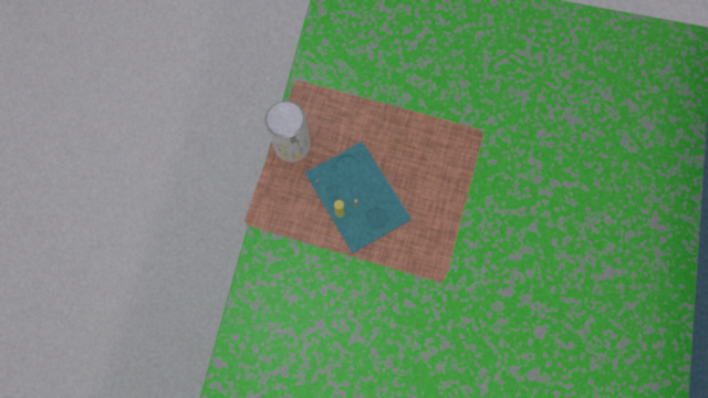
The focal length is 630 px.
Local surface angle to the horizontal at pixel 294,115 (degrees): 1
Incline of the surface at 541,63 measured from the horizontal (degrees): 0
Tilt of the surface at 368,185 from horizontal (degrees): 0
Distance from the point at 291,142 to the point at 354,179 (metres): 0.14
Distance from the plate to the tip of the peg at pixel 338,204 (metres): 0.05
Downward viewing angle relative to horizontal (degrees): 73
